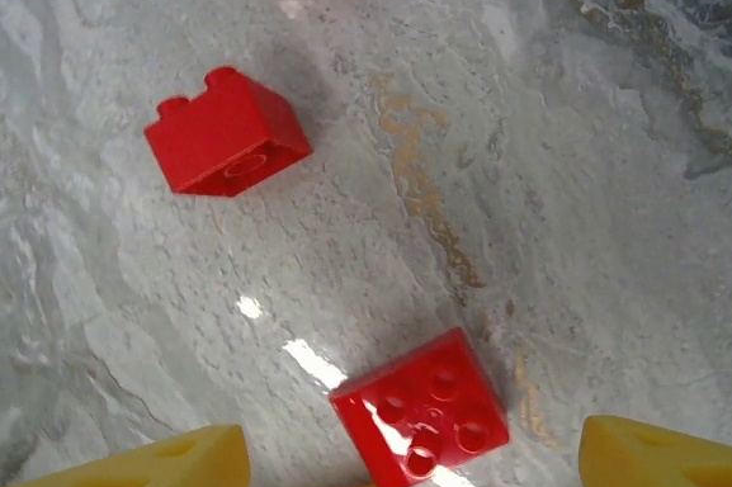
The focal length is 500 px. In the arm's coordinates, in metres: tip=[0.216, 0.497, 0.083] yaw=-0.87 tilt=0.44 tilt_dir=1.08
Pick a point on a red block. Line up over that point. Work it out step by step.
Red block: pixel (218, 142)
Spot straight below the gripper: (439, 380)
Offset right in the picture ≈ -0.053 m
Offset up in the picture ≈ 0.064 m
Picture right, in the arm's axes = (cos(yaw), sin(yaw)) = (cos(-0.87), sin(-0.87)) = (0.645, -0.764)
Picture up, in the arm's axes = (-sin(yaw), cos(yaw)) = (0.764, 0.645)
Move = offset right × picture right + offset up × picture up = -0.053 × (0.645, -0.764) + 0.064 × (0.764, 0.645) = (0.015, 0.082) m
Target = tip + move = (0.216, 0.497) + (0.015, 0.082) = (0.231, 0.579) m
Length of the move = √(0.015² + 0.082²) = 0.083 m
Lined up already (within 0.02 m)? 0.083 ≥ 0.02, so no
